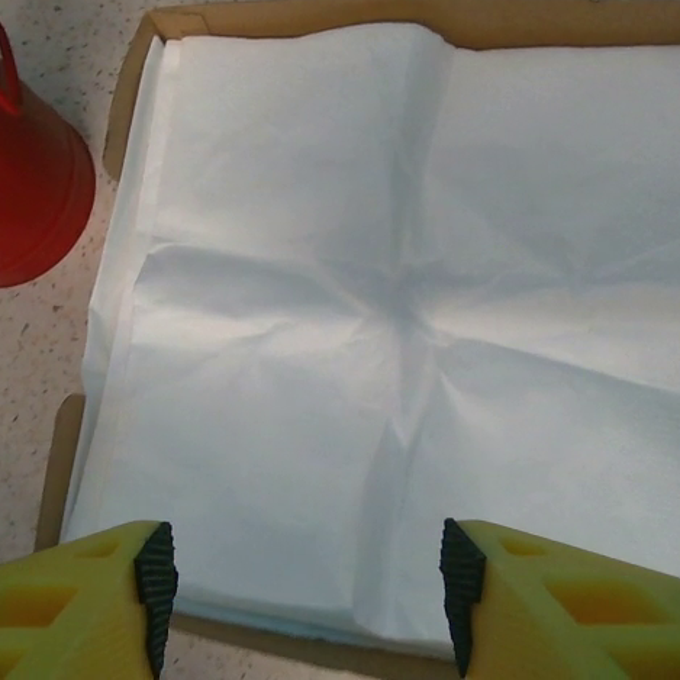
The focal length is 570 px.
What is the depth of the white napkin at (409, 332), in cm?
18.3
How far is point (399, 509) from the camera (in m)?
0.17
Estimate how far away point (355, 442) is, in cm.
18.1
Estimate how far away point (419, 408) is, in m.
0.18
